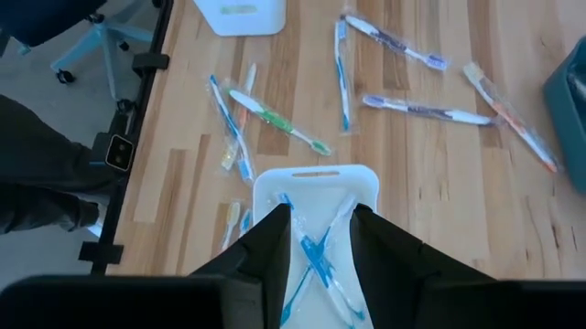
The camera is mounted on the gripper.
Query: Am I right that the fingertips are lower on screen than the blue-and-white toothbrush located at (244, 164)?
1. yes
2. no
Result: 1
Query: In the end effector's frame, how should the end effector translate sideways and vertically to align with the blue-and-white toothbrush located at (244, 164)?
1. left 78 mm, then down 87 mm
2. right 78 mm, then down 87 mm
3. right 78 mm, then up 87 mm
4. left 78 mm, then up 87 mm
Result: 1
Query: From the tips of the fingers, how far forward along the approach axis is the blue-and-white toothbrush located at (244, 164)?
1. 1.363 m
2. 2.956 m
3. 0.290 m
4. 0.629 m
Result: 3
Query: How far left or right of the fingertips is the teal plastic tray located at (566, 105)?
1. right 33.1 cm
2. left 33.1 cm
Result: 1
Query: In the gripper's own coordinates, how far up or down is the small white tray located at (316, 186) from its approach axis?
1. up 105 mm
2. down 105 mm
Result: 2
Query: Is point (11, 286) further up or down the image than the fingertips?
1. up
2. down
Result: 2
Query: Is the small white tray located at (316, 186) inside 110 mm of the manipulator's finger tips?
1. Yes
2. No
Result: 2
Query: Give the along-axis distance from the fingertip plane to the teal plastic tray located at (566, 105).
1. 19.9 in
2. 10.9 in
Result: 2
